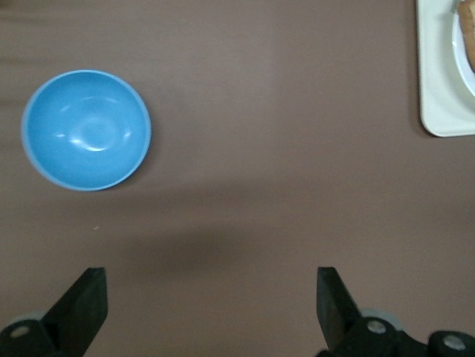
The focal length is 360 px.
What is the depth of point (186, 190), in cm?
46.6
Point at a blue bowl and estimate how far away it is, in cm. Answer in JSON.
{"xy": [86, 121], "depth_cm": 43.1}
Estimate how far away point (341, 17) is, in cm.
49.2
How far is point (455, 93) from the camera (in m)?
0.53
